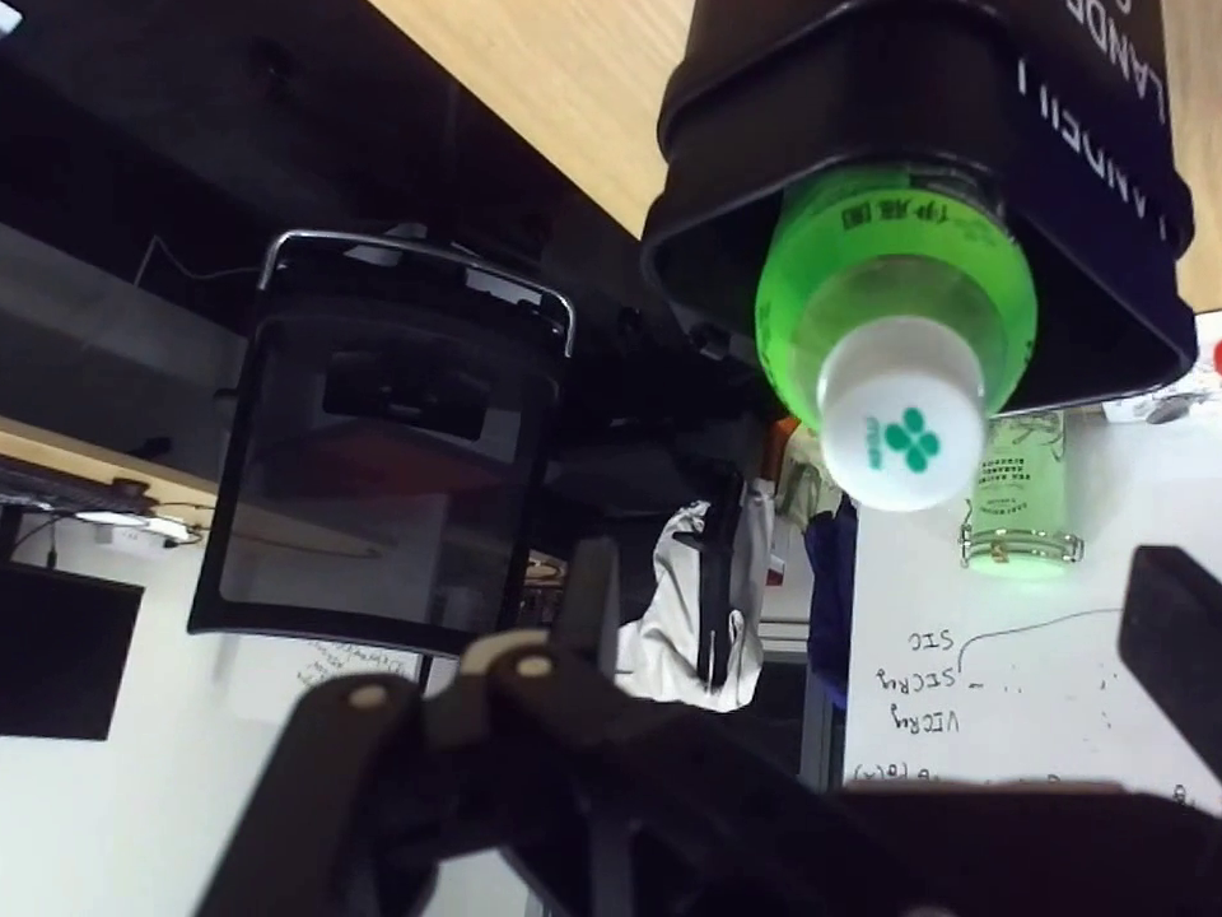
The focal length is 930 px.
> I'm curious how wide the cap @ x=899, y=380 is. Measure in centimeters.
2.9 centimeters
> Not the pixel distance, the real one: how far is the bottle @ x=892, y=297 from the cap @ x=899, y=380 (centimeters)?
3.1 centimeters
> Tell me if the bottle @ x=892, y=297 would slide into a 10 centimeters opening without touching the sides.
Yes
